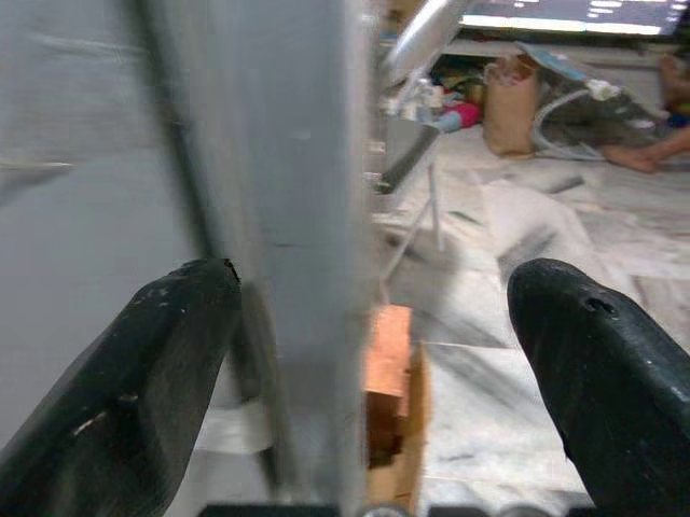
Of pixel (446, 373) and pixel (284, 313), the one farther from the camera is pixel (446, 373).
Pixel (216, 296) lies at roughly 90 millimeters from the camera.
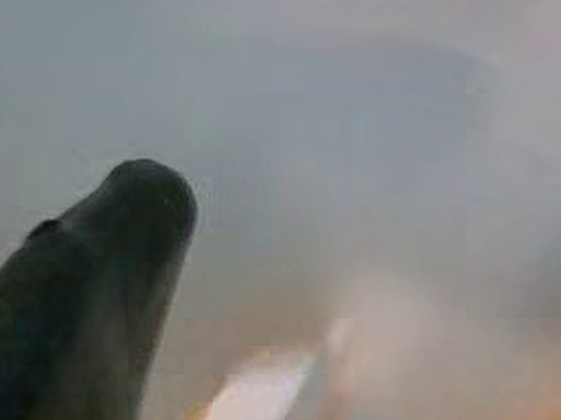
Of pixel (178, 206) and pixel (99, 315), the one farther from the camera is pixel (178, 206).
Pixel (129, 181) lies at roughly 99 millimeters from the camera.
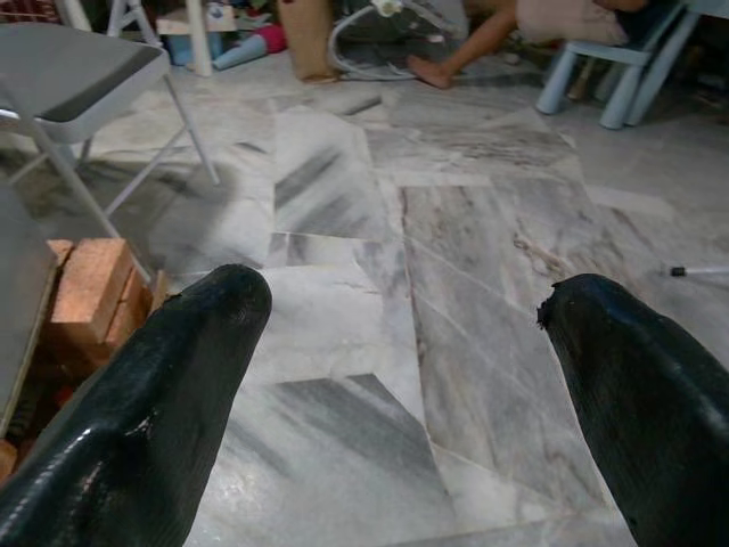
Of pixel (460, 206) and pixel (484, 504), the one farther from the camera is pixel (460, 206).
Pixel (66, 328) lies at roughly 786 millimeters from the camera.
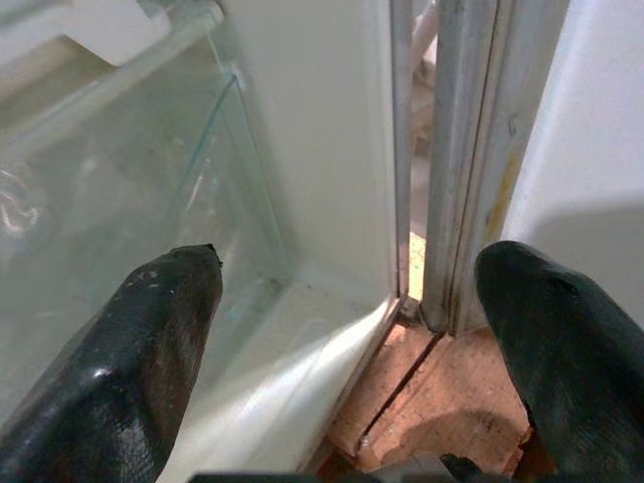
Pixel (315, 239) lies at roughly 324 millimeters from the camera.
